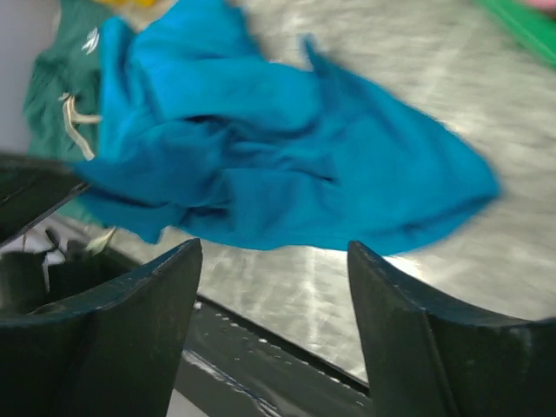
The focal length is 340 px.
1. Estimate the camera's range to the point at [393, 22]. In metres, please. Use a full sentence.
The point at [393, 22] is at a depth of 0.253 m.
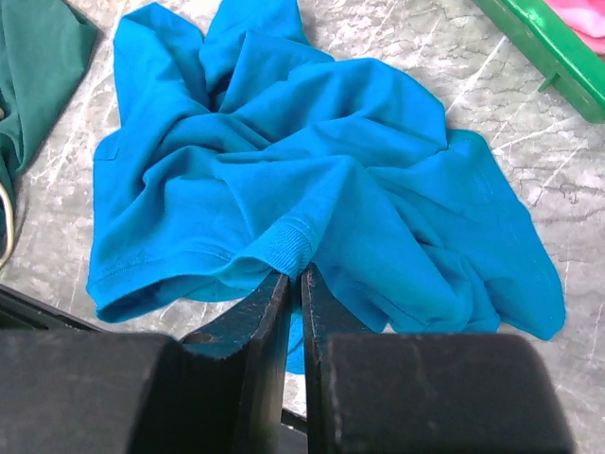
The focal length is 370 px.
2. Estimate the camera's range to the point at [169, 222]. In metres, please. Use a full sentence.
The point at [169, 222] is at a depth of 0.219 m.
